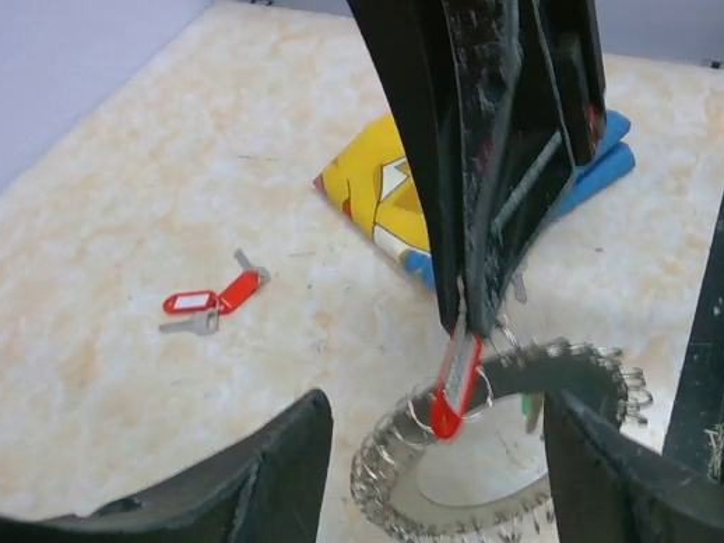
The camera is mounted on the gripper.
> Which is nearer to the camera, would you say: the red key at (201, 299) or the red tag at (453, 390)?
The red tag
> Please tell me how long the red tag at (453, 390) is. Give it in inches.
1.4 in
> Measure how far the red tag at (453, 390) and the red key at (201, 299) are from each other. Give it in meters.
0.356 m
